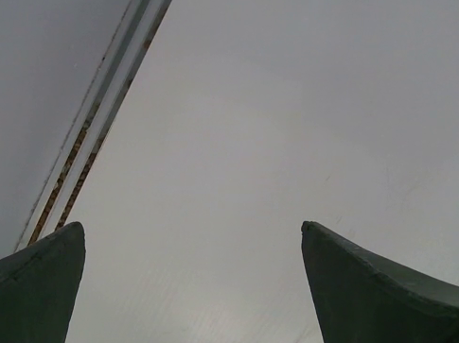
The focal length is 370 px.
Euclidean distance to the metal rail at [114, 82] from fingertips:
24.6 cm
